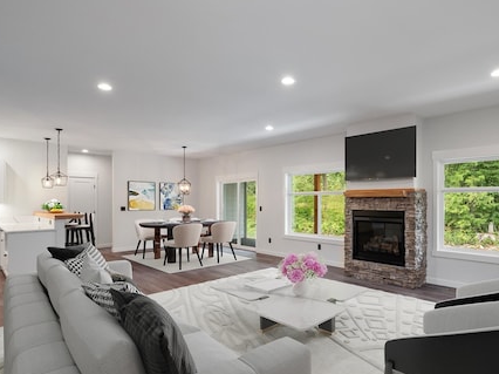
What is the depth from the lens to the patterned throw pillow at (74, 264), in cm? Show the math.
Edges: (78, 254), (78, 276)
Real span parallel to the image plane ≈ 16.9 cm
Apparent span = 276 - 254 = 22 px
Focal length ≈ 330 px
Depth = focal length × real span / apparent span = 330 × 16.9 / 22 = 253.5 cm
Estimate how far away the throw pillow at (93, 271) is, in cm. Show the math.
Edges: (78, 275), (111, 275)
Real span parallel to the image plane ≈ 21.7 cm
Apparent span = 111 - 78 = 33 px
Depth = focal length × real span / apparent span = 330 × 21.7 / 33 = 217.0 cm
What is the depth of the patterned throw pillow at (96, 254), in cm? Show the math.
Edges: (82, 246), (109, 267)
Real span parallel to the image plane ≈ 28.3 cm
Apparent span = √((109 - 82)² + (267 - 246)²) = 34 px
Depth = focal length × real span / apparent span = 330 × 28.3 / 34 = 274.7 cm
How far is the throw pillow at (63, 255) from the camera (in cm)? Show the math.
Edges: (47, 250), (83, 249)
Real span parallel to the image plane ≈ 32.1 cm
Apparent span = √((83 - 47)² + (250 - 249)²) = 36 px
Depth = focal length × real span / apparent span = 330 × 32.1 / 36 = 294.2 cm
